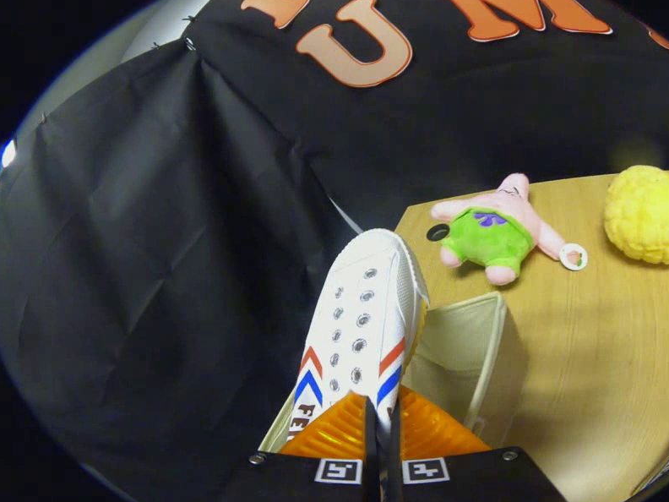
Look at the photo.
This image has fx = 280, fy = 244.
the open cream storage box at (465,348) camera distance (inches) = 10.2
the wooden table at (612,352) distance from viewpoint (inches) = 7.3
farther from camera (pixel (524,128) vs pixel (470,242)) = pixel (524,128)
